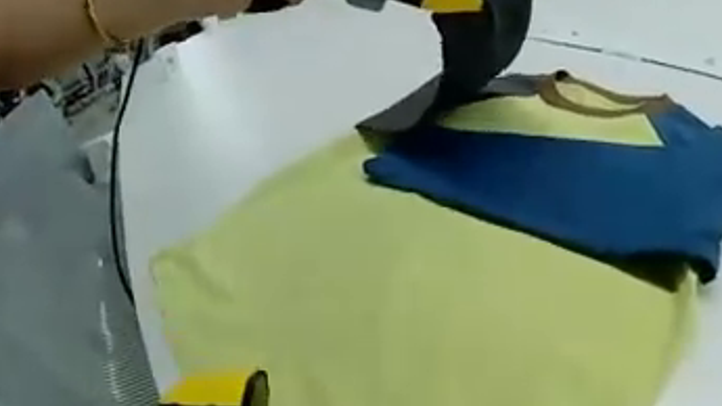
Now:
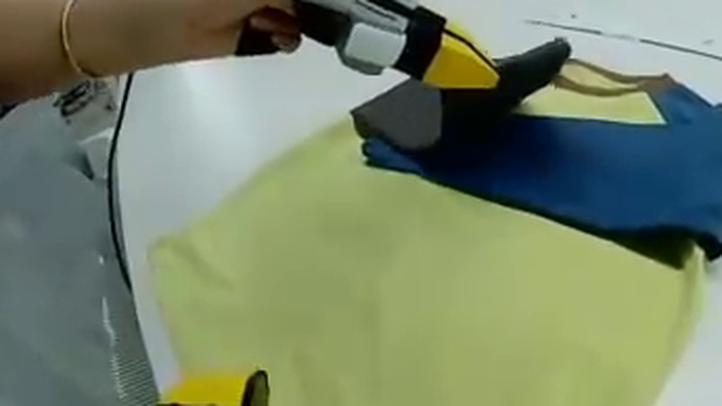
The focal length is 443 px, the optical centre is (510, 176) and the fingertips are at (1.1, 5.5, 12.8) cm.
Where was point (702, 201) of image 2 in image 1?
[696, 225]
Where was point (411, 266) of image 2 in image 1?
[411, 284]
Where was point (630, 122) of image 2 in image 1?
[629, 144]
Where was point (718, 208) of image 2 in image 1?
[712, 232]
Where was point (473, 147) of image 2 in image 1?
[475, 164]
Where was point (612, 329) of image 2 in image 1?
[605, 349]
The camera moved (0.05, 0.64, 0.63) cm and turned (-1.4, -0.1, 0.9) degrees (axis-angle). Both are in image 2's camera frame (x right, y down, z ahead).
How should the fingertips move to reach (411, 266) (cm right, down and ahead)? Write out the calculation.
Match in image 1: (411, 284)
Lens distortion: small
Without the rotation = (411, 284) rotated by (1.4, 0.1, -0.9) degrees = (414, 274)
Disparity in y = 274 - 266 = 8 px, too small to triangulate
Estimated depth: about 25.3 cm
Right of the camera: about -5.8 cm
Down from the camera: about 5.3 cm
Offset = (right, down, depth) - fingertips = (-5.8, 5.3, 25.3) - (1.1, 5.5, 12.8) = (-6.9, -0.2, 12.5) cm
If I closed now, would that point be between the fingertips? no
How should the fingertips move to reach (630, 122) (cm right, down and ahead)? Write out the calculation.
Match in image 1: (629, 144)
Lens distortion: small
Without the rotation = (629, 144) rotated by (1.4, 0.1, -0.9) degrees = (629, 131)
Disparity in y = 131 - 122 = 9 px, too small to triangulate
Estimated depth: about 34.7 cm
Right of the camera: about 9.8 cm
Down from the camera: about -4.4 cm
Offset = (right, down, depth) - fingertips = (9.8, -4.4, 34.7) - (1.1, 5.5, 12.8) = (8.7, -9.9, 21.9) cm
If I closed now, would that point be between the fingertips? no
